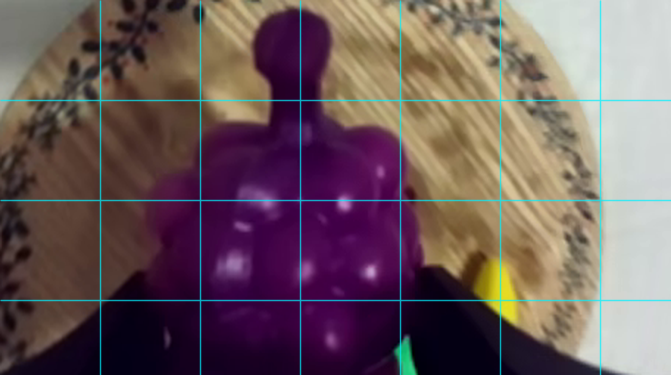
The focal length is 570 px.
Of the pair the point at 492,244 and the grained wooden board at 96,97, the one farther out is the point at 492,244.
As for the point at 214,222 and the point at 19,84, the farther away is the point at 19,84.
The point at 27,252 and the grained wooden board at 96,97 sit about 72 mm from each other.
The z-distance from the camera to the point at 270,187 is 107 mm.
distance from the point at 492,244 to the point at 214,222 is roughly 217 mm
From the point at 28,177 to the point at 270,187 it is 152 mm.
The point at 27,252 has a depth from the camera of 212 mm.
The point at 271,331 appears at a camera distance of 107 mm.
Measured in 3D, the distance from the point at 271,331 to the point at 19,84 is 175 mm.
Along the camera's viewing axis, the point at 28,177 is 209 mm out.
